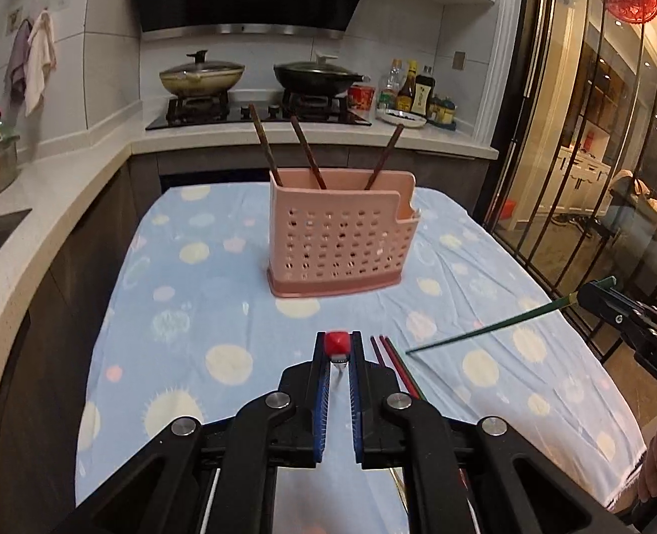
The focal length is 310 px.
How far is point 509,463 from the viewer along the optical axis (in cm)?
4.5

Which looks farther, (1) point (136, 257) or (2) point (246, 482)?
(1) point (136, 257)

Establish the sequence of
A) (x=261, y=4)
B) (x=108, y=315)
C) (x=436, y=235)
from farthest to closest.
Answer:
1. (x=261, y=4)
2. (x=436, y=235)
3. (x=108, y=315)

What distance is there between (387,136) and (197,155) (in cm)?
58.9

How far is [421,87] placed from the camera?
111.7 centimetres

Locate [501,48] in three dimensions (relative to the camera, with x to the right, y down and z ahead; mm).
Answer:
(687, -873, 854)

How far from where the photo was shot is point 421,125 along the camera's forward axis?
114.4 cm

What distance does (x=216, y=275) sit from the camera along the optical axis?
1.291ft

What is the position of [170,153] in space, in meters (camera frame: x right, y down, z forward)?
(-0.454, -0.321, 0.757)

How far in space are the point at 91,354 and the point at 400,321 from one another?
0.572 meters

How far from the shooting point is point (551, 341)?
363 millimetres

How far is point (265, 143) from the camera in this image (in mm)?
310

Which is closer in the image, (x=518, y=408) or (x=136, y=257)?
(x=518, y=408)

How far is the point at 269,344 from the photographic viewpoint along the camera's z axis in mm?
321

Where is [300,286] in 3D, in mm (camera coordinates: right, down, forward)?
(-34, 23, 378)

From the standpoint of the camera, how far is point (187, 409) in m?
0.245

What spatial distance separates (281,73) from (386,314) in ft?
3.196

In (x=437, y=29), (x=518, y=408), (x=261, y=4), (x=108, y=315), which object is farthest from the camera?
(x=437, y=29)

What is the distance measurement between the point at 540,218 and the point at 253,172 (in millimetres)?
1111

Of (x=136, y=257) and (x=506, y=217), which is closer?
(x=136, y=257)

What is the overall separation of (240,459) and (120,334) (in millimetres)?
328

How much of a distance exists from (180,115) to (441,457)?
1.116 metres

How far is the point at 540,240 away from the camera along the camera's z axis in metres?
0.973
